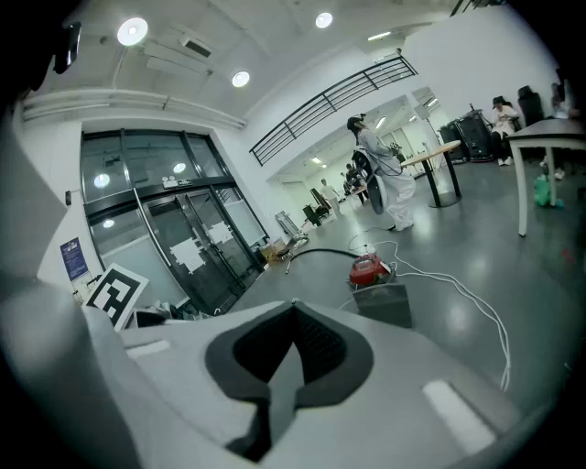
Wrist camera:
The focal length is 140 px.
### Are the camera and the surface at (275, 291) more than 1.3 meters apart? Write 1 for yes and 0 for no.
1

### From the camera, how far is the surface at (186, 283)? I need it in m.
~1.87 meters

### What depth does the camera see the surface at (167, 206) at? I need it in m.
~2.02 meters

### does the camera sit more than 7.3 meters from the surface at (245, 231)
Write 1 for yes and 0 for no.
0

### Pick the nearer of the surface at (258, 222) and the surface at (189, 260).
The surface at (189, 260)

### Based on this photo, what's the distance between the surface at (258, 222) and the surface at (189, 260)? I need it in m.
~2.24 meters

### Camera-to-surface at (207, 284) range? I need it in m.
~2.16 meters

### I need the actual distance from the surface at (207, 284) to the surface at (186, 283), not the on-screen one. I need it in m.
~0.38 meters

